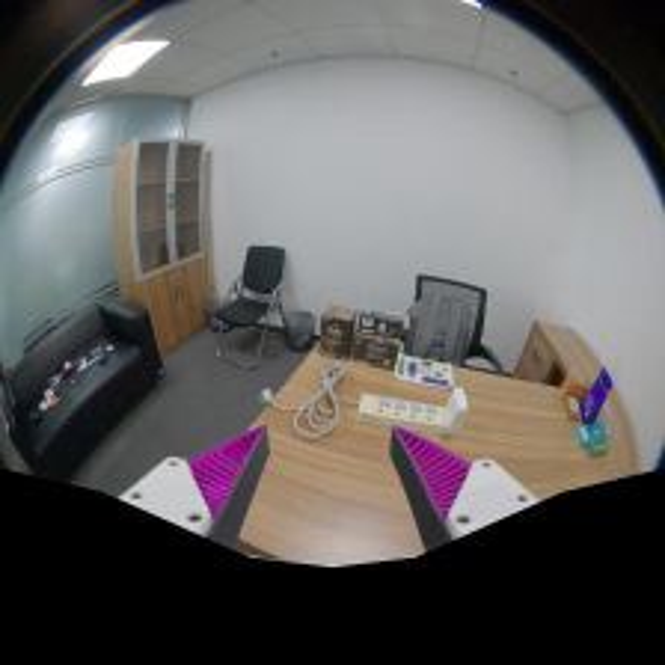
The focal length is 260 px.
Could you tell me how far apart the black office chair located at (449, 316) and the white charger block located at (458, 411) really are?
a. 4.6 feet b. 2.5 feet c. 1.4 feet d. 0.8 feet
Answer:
b
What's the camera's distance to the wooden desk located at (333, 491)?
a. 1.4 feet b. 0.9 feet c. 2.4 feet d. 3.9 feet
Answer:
a
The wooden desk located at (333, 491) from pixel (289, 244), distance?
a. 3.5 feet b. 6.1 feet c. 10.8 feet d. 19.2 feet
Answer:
b
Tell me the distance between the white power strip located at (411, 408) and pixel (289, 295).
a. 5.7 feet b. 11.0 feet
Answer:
a
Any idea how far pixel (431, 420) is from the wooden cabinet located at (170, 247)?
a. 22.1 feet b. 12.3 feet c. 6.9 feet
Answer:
c
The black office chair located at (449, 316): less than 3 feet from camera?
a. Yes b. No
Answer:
b
